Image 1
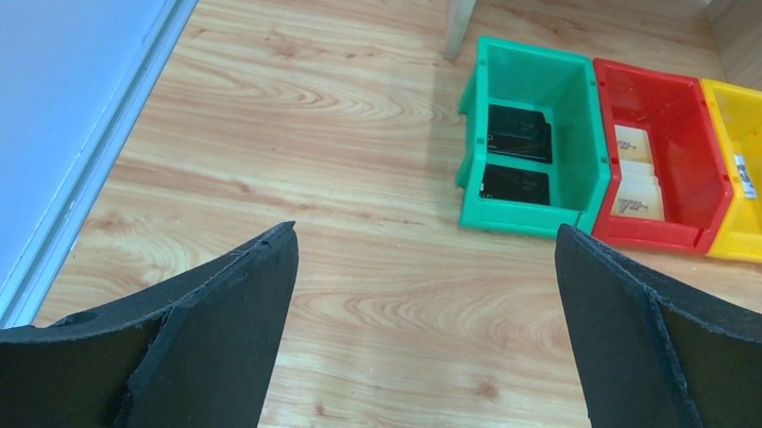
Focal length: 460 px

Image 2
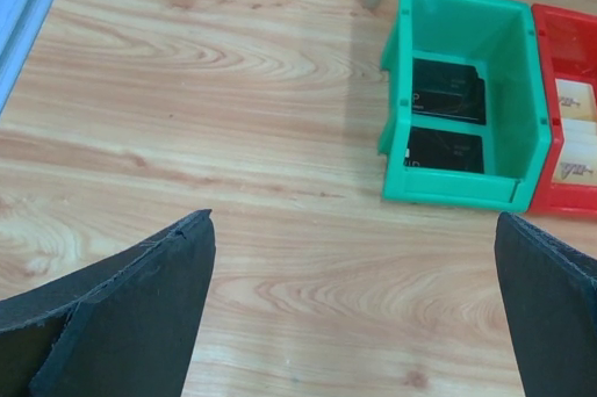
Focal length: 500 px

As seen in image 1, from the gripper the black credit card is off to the right.
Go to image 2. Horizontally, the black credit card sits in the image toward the right.
